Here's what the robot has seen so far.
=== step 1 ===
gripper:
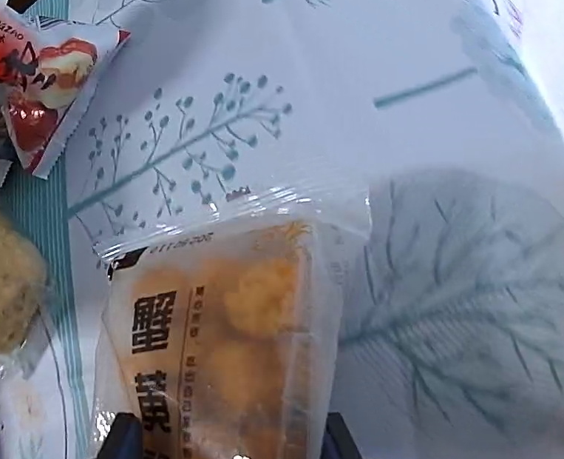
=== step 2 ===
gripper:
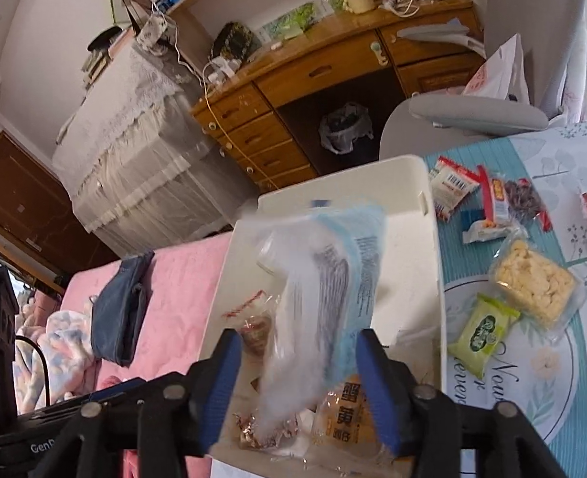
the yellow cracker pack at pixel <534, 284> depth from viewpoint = 0.197 m.
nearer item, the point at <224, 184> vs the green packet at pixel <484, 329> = The green packet at pixel <484, 329>.
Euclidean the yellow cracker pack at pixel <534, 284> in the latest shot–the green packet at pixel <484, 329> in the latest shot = 0.065 m.
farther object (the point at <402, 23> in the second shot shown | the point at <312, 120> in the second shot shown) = The point at <312, 120> in the second shot shown.
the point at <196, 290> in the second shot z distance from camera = 0.720 m.
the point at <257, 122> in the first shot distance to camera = 0.189 m.
